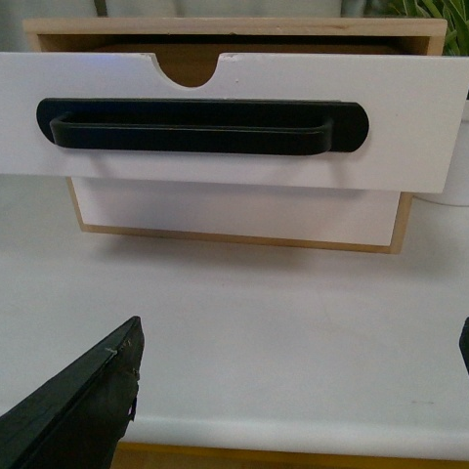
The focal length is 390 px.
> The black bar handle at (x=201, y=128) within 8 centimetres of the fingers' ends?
No
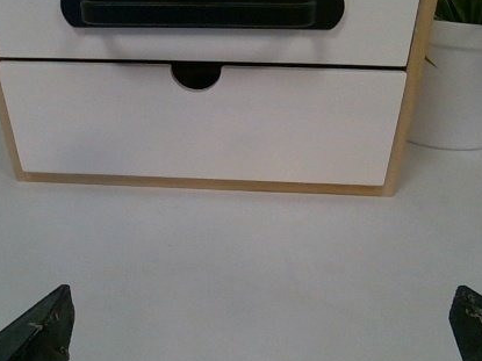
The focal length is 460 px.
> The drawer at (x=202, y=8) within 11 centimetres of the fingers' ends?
No
